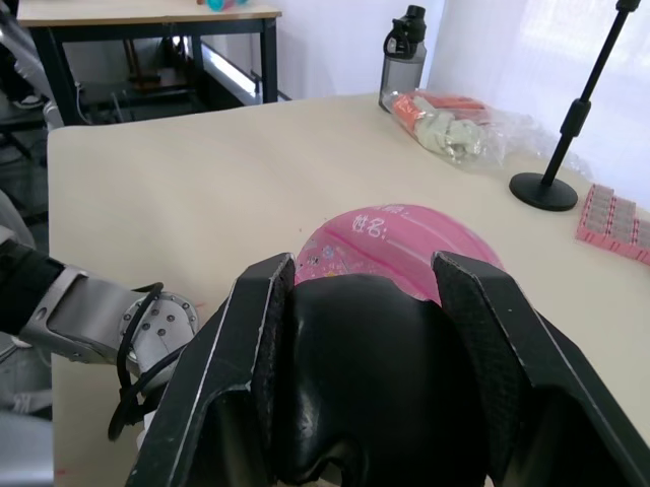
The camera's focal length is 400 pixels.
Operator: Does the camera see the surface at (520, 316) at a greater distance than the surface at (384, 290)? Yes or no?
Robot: No
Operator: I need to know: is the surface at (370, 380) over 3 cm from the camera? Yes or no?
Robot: Yes
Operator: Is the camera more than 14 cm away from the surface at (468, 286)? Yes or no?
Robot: No
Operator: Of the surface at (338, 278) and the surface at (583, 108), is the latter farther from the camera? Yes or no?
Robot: Yes
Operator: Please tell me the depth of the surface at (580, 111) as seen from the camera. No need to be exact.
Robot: ~55 cm
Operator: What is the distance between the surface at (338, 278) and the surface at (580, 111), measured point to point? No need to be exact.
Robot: ~62 cm
